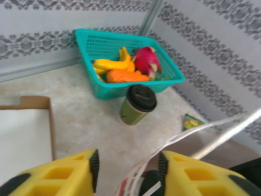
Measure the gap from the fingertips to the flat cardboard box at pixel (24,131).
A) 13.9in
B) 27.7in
A
